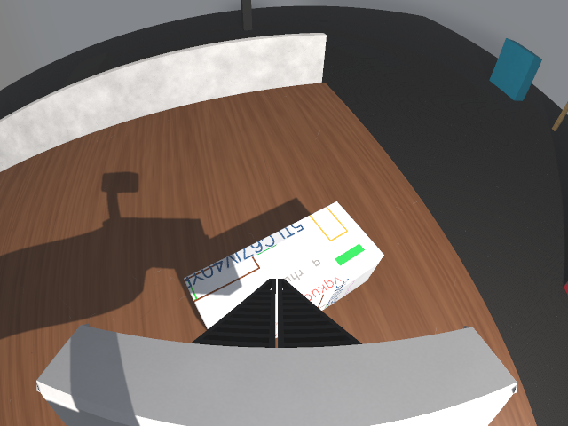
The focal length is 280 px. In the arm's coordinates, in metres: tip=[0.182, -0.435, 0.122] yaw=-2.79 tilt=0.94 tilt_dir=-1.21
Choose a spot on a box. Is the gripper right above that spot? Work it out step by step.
Box: pixel (292, 256)
Going straight down, the gripper lands at: (278, 343)
Offset right in the picture ≈ 0.014 m
Offset up in the picture ≈ 0.075 m
Picture right, in the arm's axes = (cos(yaw), sin(yaw)) = (cos(-2.79), sin(-2.79)) = (-0.939, -0.344)
Picture up, in the arm's axes = (-sin(yaw), cos(yaw)) = (0.344, -0.939)
Move = offset right × picture right + offset up × picture up = 0.014 × (-0.939, -0.344) + 0.075 × (0.344, -0.939) = (0.013, -0.075) m
Target = tip + move = (0.182, -0.435) + (0.013, -0.075) = (0.195, -0.510) m
Distance to move = √(0.013² + (-0.075)²) = 0.076 m
Lined up (within 0.02 m)? 0.076 ≥ 0.02, so no
